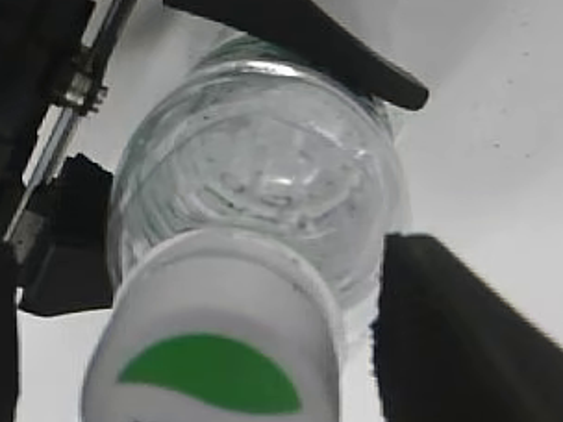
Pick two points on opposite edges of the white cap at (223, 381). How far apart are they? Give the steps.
Actual span ≈ 2.9 cm
Opposite edges: (87, 376), (338, 386)
Apparent span = sqrt((338 - 87)^2 + (386 - 376)^2) = 251 px
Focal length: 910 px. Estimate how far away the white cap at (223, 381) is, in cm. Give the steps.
Distance from the camera = focal length * actual span / apparent span = 910 * 2.9 / 251 = 10.5 cm
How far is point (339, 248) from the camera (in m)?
0.17
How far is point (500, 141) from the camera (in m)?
0.27
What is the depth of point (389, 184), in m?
0.18
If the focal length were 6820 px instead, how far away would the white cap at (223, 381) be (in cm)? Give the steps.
Distance from the camera = focal length * actual span / apparent span = 6820 * 2.9 / 251 = 78.8 cm
